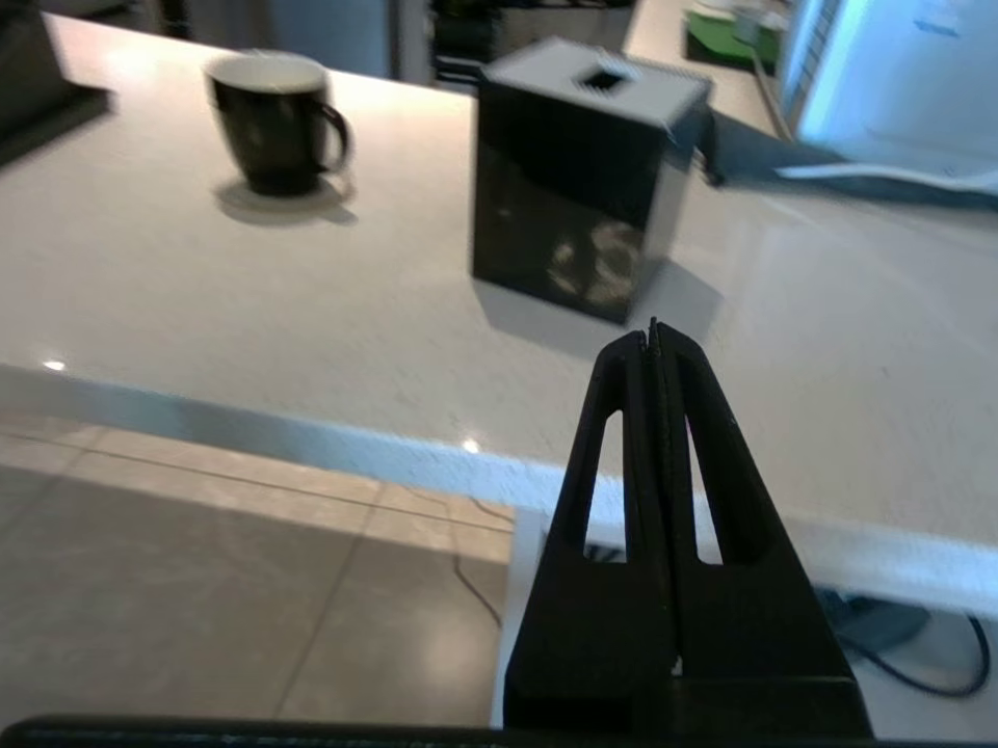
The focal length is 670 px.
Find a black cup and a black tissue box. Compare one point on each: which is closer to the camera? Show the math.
Black cup: pixel (270, 84), depth ≈ 51.7 cm
Black tissue box: pixel (594, 115), depth ≈ 38.7 cm
Comparison: 38.7 < 51.7
Answer: black tissue box
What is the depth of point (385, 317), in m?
0.440
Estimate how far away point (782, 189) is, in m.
0.697
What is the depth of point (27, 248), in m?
0.437
